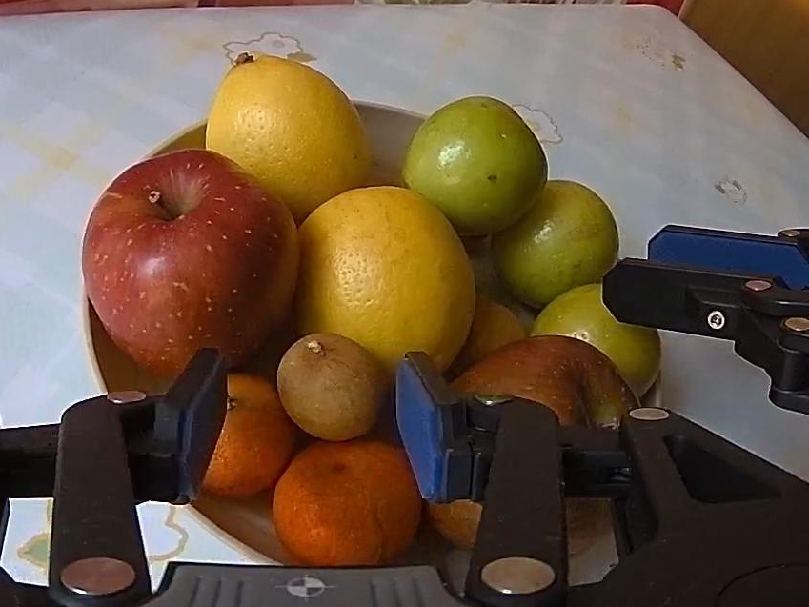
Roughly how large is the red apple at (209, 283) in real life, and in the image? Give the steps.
True size: about 5.9 cm
Opposite edges: (101, 196), (271, 333)
Apparent size = sqrt((271 - 101)^2 + (333 - 196)^2) = 218 px
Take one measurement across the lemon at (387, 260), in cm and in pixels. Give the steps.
True size: about 5.0 cm
Opposite edges: (382, 363), (392, 186)
Apparent size = sqrt((392 - 382)^2 + (363 - 186)^2) = 177 px
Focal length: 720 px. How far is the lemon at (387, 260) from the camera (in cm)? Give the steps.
Distance from the camera = focal length * true size / apparent size = 720 * 5.0 / 177 = 20.3 cm
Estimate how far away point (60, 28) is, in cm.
33.6
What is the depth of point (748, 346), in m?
0.153
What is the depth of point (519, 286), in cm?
24.4
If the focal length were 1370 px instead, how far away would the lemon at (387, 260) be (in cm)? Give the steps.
Distance from the camera = focal length * true size / apparent size = 1370 * 5.0 / 177 = 38.7 cm
